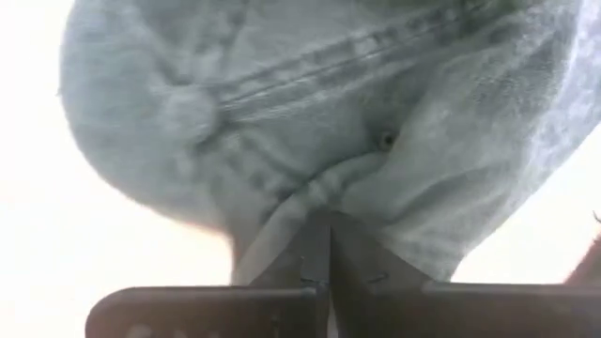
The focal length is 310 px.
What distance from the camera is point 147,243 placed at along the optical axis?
18.5 centimetres

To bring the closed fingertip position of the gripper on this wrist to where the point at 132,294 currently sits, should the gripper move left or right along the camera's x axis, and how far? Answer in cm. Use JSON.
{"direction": "left", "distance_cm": 3.0}

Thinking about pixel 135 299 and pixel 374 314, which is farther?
pixel 374 314

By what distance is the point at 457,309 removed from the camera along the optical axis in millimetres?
36

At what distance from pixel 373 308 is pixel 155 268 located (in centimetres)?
16.6

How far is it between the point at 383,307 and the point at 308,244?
1.02 inches

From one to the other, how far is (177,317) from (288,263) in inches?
1.32

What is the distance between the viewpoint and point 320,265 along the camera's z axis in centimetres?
6.7

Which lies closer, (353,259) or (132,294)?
(132,294)

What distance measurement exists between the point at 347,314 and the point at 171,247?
0.144m

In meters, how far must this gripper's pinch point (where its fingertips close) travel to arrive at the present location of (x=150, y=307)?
0.079

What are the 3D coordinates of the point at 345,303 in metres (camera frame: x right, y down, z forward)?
(0.012, 0.034, 0.078)

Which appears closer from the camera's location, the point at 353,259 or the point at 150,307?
the point at 150,307

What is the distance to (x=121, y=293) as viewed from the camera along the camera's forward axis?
3.5 cm

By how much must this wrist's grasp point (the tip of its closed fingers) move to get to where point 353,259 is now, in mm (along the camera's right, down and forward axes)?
(2, 2, -39)

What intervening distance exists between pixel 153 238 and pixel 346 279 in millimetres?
149

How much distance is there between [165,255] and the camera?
0.186 metres

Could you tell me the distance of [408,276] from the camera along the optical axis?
0.062 meters

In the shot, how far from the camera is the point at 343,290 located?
0.260 ft

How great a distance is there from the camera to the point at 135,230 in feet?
0.601

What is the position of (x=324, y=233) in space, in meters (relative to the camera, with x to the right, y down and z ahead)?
(0.007, 0.017, 0.084)

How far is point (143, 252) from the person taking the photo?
0.604 ft

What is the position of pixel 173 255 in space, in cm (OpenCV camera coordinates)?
(-7.8, 5.2, 18.7)
